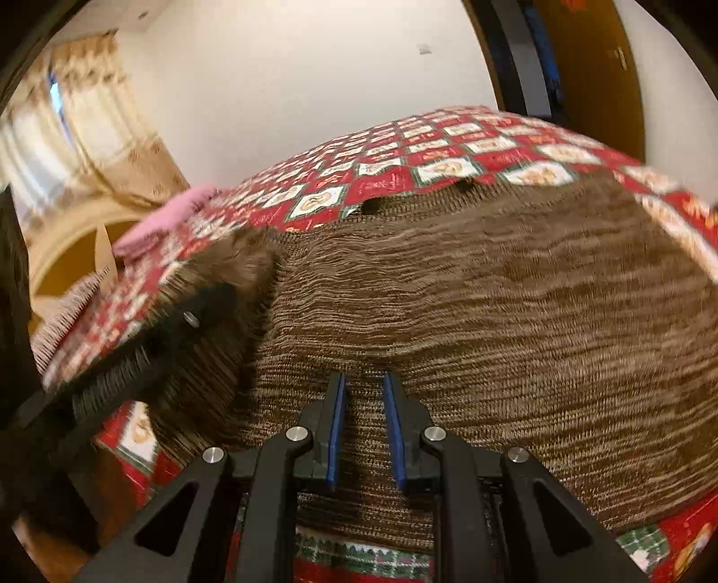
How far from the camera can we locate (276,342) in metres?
0.15

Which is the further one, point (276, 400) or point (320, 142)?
point (320, 142)

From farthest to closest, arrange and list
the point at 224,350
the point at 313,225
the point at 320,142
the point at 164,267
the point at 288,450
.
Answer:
1. the point at 320,142
2. the point at 164,267
3. the point at 313,225
4. the point at 224,350
5. the point at 288,450

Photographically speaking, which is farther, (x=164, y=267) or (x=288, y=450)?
(x=164, y=267)

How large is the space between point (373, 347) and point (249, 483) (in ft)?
0.27

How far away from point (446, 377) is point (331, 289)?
0.10m

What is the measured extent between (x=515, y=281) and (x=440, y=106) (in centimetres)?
212.6

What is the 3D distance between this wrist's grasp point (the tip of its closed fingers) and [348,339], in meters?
0.02

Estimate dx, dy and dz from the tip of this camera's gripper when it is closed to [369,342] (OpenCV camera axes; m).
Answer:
(0.003, -0.020, 0.002)

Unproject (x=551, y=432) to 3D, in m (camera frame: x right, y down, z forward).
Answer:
(0.071, 0.047, 0.078)

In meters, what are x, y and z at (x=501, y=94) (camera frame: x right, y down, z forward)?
(1.073, -1.651, 1.425)

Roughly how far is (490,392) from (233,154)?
2.26 m

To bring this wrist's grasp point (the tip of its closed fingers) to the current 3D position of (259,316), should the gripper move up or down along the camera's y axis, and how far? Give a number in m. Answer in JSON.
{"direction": "up", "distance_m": 0.032}

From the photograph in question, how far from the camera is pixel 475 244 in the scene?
15.9 cm

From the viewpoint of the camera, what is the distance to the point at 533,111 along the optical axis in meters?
2.48

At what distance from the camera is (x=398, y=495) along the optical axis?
0.290ft

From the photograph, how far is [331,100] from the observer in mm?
1549

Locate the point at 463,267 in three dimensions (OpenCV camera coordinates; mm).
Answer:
(57, -24, 146)

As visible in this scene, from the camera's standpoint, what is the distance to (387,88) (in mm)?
1498

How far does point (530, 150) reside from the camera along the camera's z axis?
293mm

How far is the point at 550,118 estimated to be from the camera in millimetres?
2427

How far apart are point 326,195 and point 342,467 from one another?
1.235ft

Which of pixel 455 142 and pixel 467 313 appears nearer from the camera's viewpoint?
pixel 467 313

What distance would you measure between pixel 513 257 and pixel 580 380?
8.2 centimetres

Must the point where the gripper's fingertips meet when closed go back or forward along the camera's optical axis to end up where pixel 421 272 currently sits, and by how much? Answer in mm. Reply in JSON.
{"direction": "forward", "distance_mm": 26}

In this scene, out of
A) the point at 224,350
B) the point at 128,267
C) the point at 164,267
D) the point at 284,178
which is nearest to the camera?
the point at 224,350

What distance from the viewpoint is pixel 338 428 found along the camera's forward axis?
82mm
